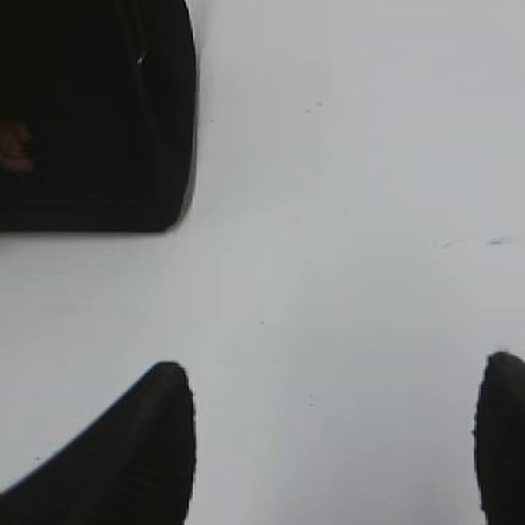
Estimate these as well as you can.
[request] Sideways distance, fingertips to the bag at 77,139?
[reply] Left: 12.6 centimetres
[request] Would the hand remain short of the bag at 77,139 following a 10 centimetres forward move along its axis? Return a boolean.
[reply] True
